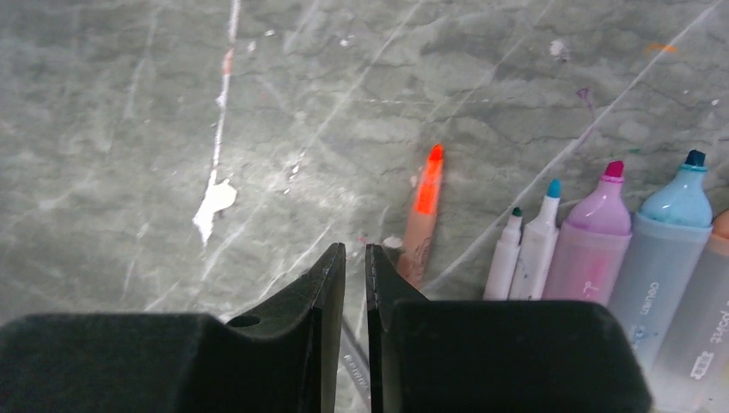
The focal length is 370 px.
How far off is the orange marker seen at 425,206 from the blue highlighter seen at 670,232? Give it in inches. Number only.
3.4

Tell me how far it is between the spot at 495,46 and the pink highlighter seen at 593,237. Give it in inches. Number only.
3.0

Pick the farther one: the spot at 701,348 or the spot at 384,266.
spot at 701,348

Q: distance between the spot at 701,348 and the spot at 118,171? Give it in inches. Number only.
10.0

